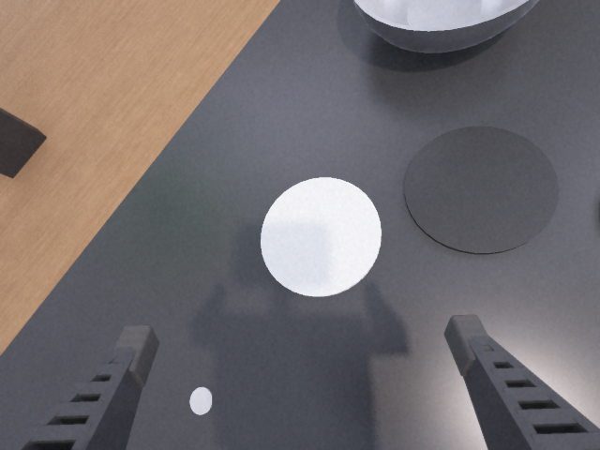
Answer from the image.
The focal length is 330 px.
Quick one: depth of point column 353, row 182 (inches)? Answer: 10.3
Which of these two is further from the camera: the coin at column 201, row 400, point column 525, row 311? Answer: coin at column 201, row 400
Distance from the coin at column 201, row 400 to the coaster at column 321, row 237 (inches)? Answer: 5.8
